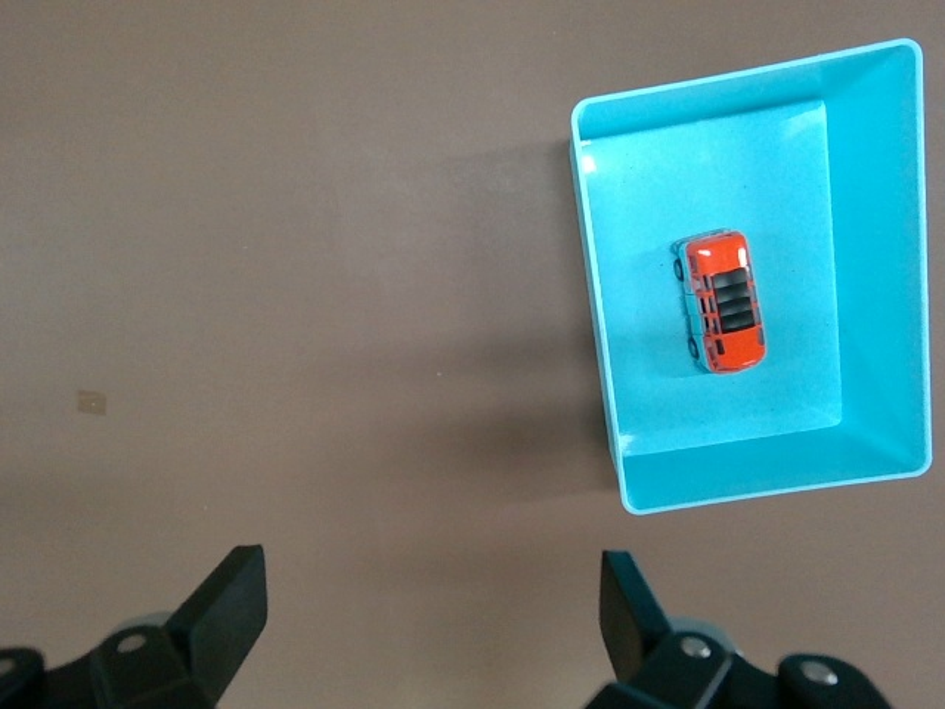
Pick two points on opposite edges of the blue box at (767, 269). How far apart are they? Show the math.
Physical size ≈ 31.8 cm
Edge pixels: (741, 72), (798, 489)
Size in pixels = √((798 − 741)² + (489 − 72)²) = 421 px
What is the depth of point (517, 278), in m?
0.527
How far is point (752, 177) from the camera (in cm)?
50.2
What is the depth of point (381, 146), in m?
0.511
